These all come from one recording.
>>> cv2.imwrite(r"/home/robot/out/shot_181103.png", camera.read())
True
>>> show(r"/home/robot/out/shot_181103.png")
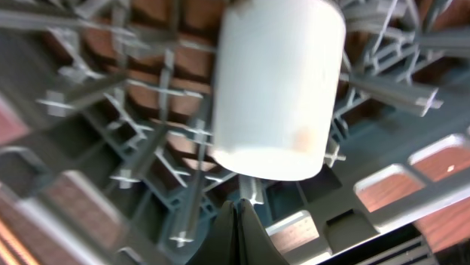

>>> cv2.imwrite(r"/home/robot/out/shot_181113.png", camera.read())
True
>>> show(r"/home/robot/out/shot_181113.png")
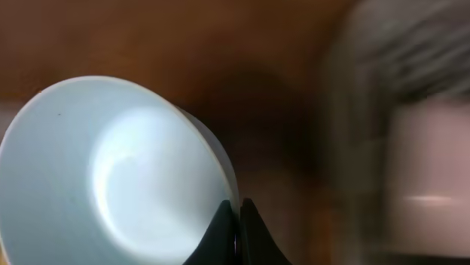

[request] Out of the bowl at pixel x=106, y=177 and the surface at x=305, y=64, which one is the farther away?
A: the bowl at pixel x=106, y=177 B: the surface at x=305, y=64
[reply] B
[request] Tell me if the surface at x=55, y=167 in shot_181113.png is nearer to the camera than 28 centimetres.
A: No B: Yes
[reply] B
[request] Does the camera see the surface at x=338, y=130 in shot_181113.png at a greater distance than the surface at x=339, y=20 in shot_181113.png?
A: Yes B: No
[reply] B
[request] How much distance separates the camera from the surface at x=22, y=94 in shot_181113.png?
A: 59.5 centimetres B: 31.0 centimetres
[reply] B
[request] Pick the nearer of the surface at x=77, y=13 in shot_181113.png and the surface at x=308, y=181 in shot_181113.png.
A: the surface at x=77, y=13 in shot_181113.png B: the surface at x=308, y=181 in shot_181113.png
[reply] B
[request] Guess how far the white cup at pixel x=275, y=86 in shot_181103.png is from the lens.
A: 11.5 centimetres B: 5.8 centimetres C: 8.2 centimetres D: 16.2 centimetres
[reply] A
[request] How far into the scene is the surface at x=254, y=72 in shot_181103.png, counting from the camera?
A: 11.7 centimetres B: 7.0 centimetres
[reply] A
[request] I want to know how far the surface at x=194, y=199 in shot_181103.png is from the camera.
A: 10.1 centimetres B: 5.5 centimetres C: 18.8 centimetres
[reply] C
